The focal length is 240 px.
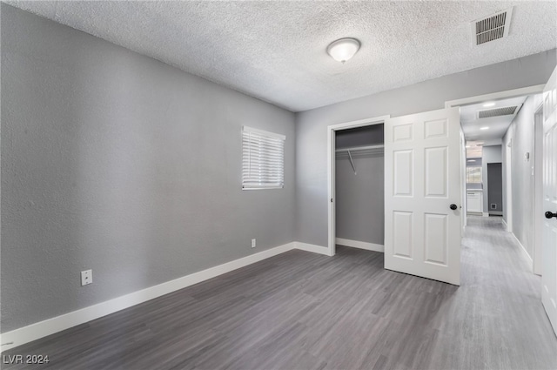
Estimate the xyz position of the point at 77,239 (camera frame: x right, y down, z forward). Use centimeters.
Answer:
(-178, 49, 213)

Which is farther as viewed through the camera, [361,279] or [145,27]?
[361,279]

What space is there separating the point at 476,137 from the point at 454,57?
19.5 feet

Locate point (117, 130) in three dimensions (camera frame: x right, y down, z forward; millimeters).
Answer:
(-1599, -543, 2367)

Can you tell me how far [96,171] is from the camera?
7.32ft

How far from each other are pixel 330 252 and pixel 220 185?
7.29 feet

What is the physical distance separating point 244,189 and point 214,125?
1026 mm

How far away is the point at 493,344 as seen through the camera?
1853mm

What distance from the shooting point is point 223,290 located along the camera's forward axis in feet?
9.19

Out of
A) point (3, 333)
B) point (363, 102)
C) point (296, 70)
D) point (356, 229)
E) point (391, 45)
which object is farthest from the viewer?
point (356, 229)

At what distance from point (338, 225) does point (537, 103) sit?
344 cm

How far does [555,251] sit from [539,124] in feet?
7.61

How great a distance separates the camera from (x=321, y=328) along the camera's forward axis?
2064 millimetres

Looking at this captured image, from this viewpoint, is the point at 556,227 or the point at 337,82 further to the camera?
the point at 337,82

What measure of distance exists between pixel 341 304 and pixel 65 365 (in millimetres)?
2275

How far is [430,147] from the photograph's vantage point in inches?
124

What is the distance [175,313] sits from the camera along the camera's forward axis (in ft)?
7.55

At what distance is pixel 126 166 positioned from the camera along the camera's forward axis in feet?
7.95

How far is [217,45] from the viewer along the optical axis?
2414 mm

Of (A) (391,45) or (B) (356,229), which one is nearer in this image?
(A) (391,45)

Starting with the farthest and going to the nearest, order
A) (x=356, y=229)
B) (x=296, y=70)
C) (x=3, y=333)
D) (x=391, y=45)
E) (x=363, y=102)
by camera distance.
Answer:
(x=356, y=229) > (x=363, y=102) > (x=296, y=70) > (x=391, y=45) > (x=3, y=333)

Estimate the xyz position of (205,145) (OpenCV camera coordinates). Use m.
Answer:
(-0.96, -0.52, 3.15)

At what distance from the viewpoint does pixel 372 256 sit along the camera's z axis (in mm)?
4102
